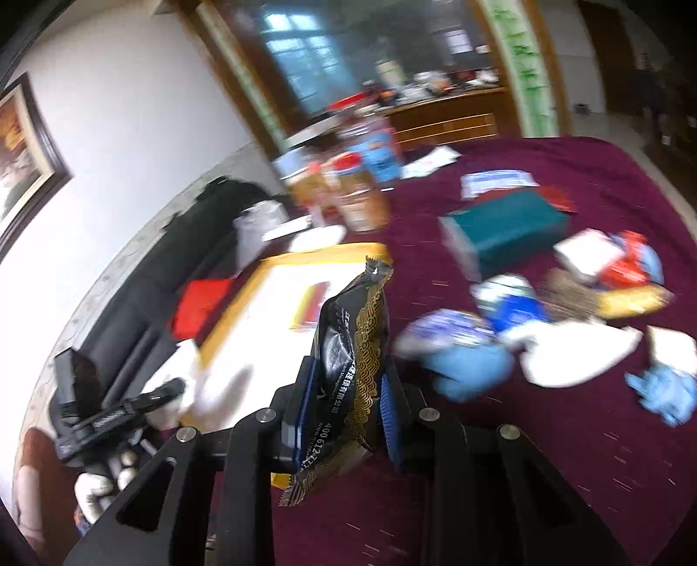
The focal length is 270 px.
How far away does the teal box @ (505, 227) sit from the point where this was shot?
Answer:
It's about 257 millimeters away.
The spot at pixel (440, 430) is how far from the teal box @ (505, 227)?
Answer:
~269 millimeters
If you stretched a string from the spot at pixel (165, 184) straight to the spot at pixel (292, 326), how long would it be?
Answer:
Around 1489 millimeters.
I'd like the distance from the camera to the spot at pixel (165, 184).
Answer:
About 1225 millimeters.
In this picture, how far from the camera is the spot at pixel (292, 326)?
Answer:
The spot at pixel (292, 326) sits about 359 millimeters away.
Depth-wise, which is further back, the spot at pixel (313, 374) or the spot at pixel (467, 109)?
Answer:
That would be the spot at pixel (467, 109).
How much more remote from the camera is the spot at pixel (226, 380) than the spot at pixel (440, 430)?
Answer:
Just about 285 millimeters.
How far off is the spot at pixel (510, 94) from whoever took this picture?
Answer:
737 millimeters or so.
